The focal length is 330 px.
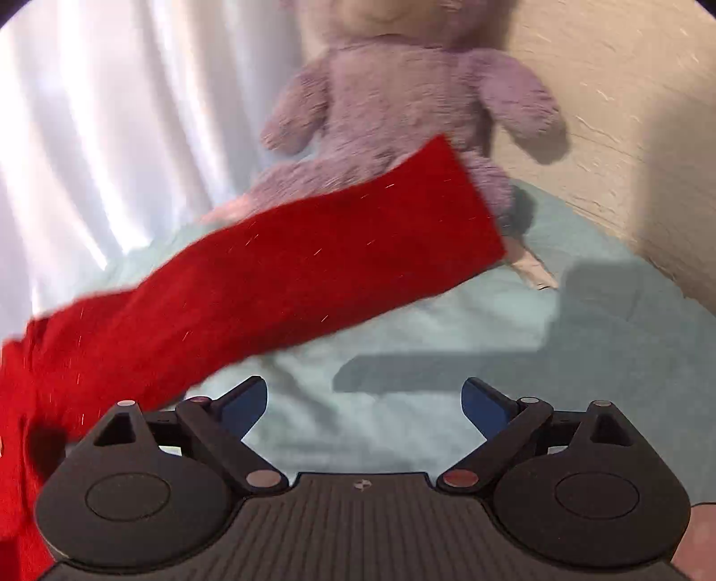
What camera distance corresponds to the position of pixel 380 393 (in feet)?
0.559

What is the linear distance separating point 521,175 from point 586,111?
0.362ft

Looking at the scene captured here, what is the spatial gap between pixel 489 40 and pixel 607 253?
22.6 centimetres

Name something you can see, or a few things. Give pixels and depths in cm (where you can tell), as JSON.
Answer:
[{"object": "textured wall", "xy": [627, 133]}, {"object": "purple plush toy", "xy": [402, 111], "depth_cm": 26.1}, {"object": "pale blue-green sheet", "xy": [447, 339], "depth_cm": 19.1}]

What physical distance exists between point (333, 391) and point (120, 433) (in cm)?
11.7

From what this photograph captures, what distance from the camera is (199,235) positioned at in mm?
313

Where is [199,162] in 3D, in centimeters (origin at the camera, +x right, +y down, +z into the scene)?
(-21.6, -19.1, 37.6)

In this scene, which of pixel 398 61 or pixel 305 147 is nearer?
pixel 398 61

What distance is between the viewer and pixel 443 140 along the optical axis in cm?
21.7

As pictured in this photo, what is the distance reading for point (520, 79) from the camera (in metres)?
0.210

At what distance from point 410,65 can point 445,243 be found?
16.9cm

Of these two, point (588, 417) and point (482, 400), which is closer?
point (588, 417)

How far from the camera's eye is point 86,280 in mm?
352

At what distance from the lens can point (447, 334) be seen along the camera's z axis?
19.4cm

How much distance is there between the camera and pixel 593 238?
9.46 inches

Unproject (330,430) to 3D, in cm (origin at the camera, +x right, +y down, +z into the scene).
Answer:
(-1.6, 6.1, 15.6)

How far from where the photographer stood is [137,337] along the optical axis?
0.215 m

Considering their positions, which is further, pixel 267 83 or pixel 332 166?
pixel 267 83
